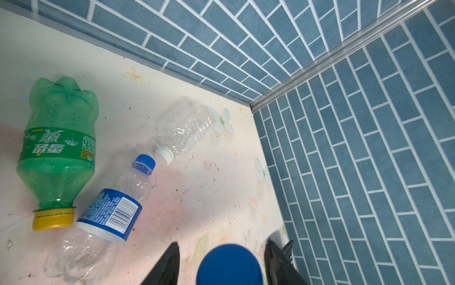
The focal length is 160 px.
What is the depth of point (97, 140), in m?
0.247
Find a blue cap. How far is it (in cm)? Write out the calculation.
Pixel: (229, 265)
Edges: (200, 264), (259, 264)
Size in pixels = 259 - 200 = 59 px
True size ~ 3.6 cm
Depth = focal length * true size / size in pixels = 160 * 3.6 / 59 = 9.8 cm
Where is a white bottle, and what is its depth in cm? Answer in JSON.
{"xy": [81, 258], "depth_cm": 19.7}
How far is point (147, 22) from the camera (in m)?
0.309
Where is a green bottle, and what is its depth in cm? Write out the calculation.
Pixel: (56, 167)
Edges: (45, 229), (71, 78)
Size in pixels = sqrt((71 - 45)**2 + (229 - 78)**2) = 153 px
True size ~ 16.0 cm
Depth = focal length * true size / size in pixels = 160 * 16.0 / 153 = 16.7 cm
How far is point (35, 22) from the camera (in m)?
0.237
